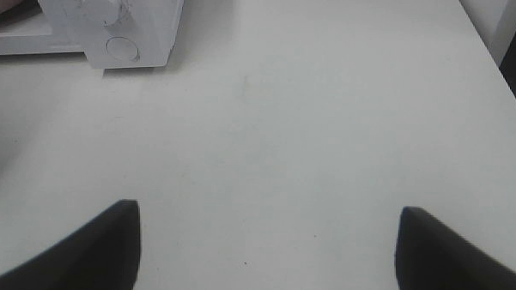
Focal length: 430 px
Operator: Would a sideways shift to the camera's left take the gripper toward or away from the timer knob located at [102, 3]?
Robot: Toward.
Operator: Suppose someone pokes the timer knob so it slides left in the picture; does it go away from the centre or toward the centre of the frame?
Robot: Away from the centre.
